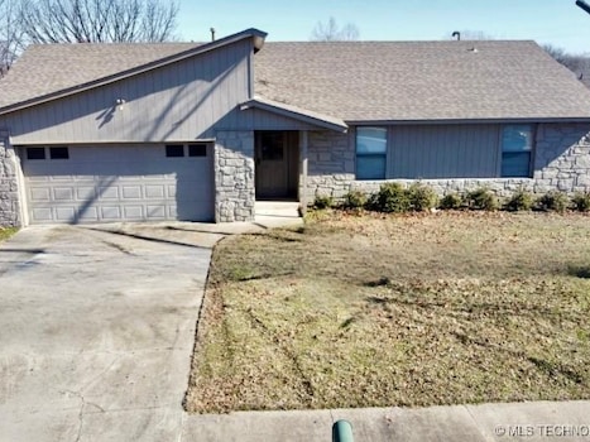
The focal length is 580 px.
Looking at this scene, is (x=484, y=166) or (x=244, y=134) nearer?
(x=244, y=134)

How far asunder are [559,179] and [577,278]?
771 centimetres

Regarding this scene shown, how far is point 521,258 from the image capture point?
10915mm

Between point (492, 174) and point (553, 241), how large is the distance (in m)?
4.15

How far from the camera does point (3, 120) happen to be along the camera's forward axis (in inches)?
492

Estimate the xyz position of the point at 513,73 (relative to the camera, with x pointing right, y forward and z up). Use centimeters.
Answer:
(652, 1751, 440)

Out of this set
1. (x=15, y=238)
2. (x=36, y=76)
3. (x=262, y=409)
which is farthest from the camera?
(x=36, y=76)

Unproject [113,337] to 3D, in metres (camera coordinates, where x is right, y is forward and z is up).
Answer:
(-2.30, 7.25, -1.48)

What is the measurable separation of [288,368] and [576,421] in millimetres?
2840

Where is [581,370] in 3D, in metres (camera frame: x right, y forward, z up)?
(3.09, 6.36, -1.62)

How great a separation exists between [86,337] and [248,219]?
6.91m

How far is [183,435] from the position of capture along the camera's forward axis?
5199mm

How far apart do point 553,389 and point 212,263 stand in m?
6.22

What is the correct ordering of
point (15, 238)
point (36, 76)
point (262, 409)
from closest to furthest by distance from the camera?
1. point (262, 409)
2. point (15, 238)
3. point (36, 76)

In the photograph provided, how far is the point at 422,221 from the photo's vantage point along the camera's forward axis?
1419 centimetres

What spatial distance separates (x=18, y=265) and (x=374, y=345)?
6.98 m

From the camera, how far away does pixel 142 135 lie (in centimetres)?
1297

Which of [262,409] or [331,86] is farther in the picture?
[331,86]

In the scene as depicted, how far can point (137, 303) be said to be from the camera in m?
8.46

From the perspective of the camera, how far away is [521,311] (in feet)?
26.4

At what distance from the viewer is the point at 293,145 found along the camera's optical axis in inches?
647

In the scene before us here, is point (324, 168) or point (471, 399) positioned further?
point (324, 168)

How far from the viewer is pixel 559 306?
8.26 metres
